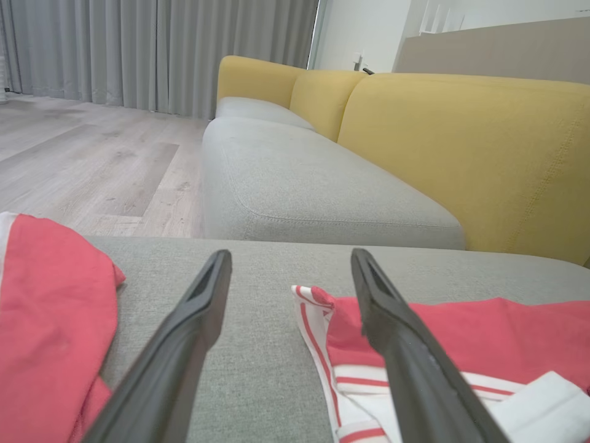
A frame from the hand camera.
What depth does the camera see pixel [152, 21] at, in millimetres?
Looks like 2857 mm.
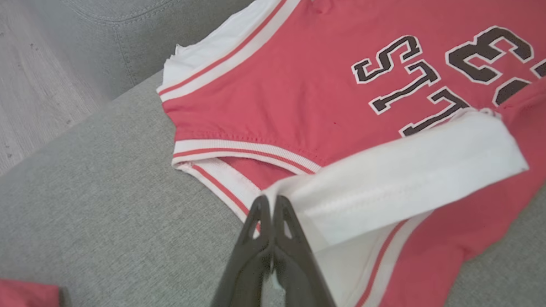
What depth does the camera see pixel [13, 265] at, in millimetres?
Looks like 166 mm.
